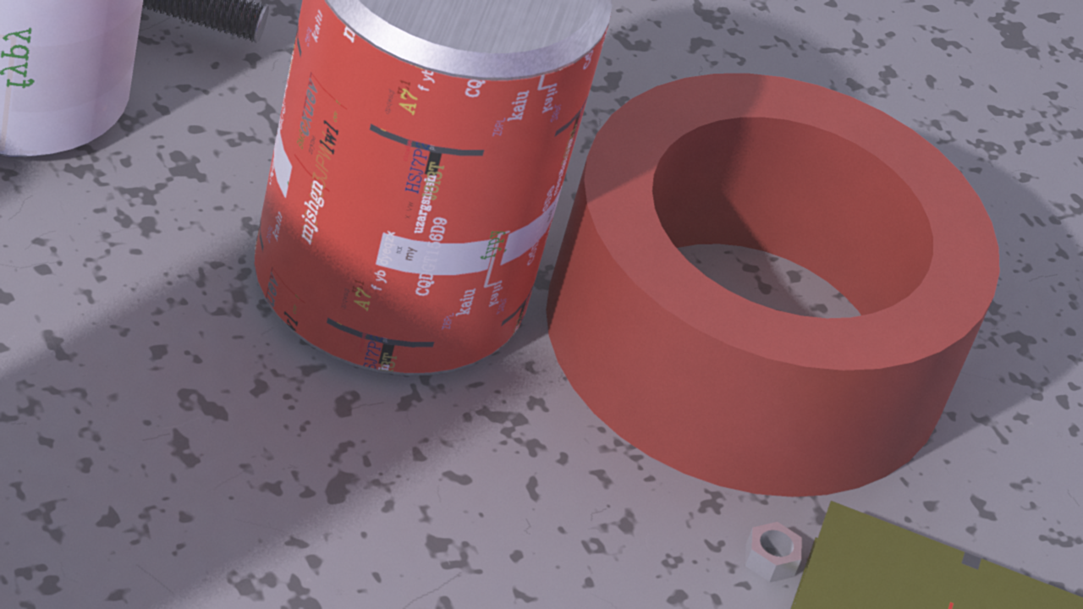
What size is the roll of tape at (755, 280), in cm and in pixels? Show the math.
Real size ≈ 10.8 cm
Endpoints: (570, 215), (967, 355)
Apparent size = √((967 − 570)² + (355 − 215)²) = 421 px
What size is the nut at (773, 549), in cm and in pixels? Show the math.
Real size ≈ 1.5 cm
Endpoints: (773, 523), (773, 580)
Apparent size = 580 − 523 = 57 px
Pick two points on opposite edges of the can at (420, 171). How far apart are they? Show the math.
Real size ≈ 7.3 cm
Endpoints: (274, 143), (558, 198)
Apparent size = √((558 − 274)² + (198 − 143)²) = 289 px
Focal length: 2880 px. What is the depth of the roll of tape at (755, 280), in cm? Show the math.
Depth = focal length × real size / apparent size = 2880 × 10.8 / 421 = 73.9 cm
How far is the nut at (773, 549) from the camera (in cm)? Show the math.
Depth = focal length × real size / apparent size = 2880 × 1.5 / 57 = 75.8 cm
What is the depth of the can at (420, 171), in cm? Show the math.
Depth = focal length × real size / apparent size = 2880 × 7.3 / 289 = 72.7 cm
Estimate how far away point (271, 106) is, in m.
0.814
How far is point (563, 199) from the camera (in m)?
0.812
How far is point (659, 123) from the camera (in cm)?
76.8
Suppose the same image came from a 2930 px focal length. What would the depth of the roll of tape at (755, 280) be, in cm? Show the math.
Depth = focal length × real size / apparent size = 2930 × 10.8 / 421 = 75.2 cm
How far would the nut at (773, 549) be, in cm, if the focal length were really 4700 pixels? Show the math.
Depth = focal length × real size / apparent size = 4700 × 1.5 / 57 = 123.7 cm
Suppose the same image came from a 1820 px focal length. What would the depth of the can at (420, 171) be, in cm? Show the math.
Depth = focal length × real size / apparent size = 1820 × 7.3 / 289 = 46.0 cm
